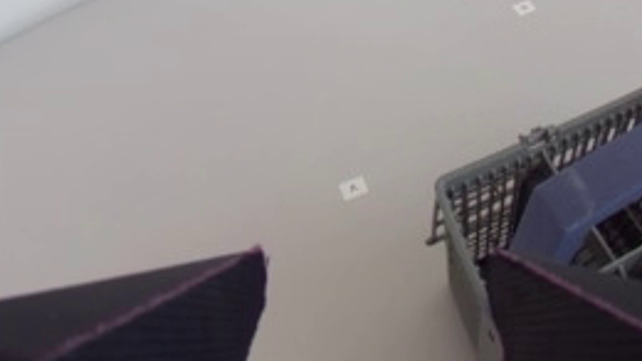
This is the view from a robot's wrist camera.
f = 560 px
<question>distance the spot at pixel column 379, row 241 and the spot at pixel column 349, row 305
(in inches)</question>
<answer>2.0in.</answer>
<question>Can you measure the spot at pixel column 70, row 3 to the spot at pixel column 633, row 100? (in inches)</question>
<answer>24.5in.</answer>
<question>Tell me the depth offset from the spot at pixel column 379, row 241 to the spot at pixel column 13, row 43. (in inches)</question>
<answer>9.0in.</answer>
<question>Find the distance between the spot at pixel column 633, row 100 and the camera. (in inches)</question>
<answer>10.0in.</answer>
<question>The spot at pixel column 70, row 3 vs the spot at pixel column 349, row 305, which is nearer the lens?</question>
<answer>The spot at pixel column 349, row 305.</answer>
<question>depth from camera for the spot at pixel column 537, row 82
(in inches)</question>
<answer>16.5in.</answer>
